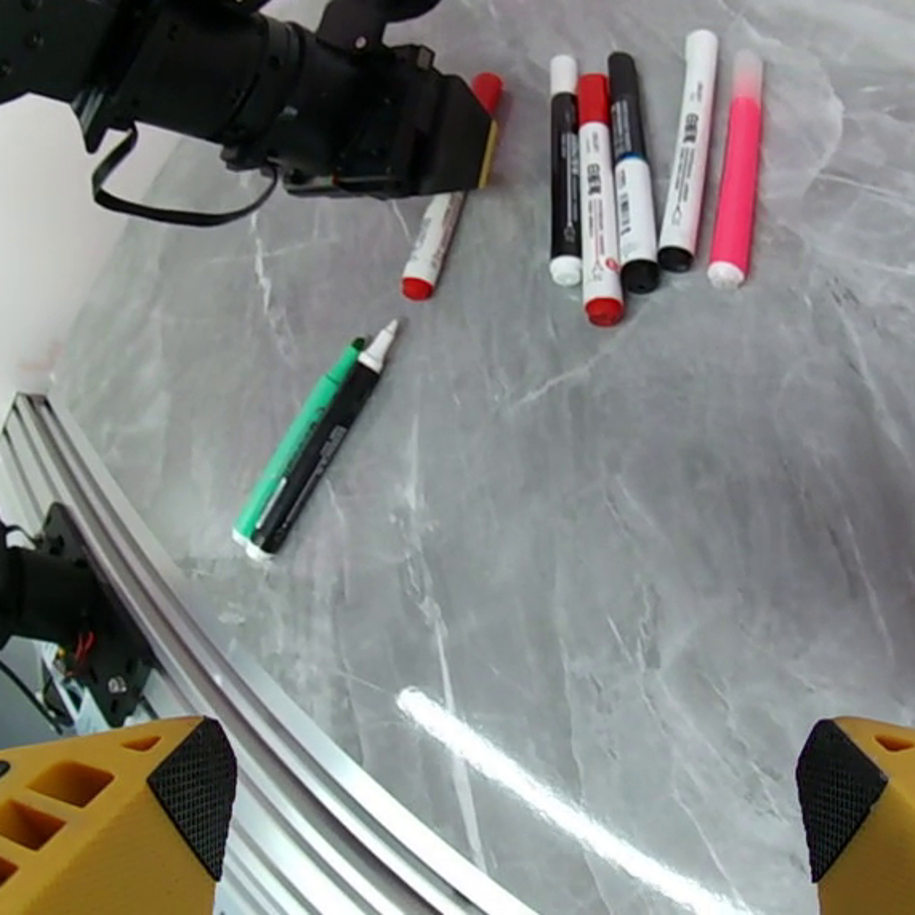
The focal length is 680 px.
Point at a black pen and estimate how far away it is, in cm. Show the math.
Position in the image: (310, 467)
Edges: (261, 549), (395, 321)
Size in pixels = √((395 - 261)² + (549 - 321)²) = 264 px
Physical size ≈ 13.2 cm
Distance = focal length × physical size / size in pixels = 680 × 13.2 / 264 = 34.0 cm
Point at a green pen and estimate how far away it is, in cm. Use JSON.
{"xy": [314, 409], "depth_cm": 32.9}
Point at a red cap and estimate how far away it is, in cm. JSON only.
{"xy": [595, 95], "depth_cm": 30.9}
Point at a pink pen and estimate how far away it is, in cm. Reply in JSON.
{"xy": [737, 196], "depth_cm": 26.2}
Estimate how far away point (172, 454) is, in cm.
39.5
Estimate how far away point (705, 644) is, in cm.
22.9
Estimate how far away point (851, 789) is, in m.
0.074
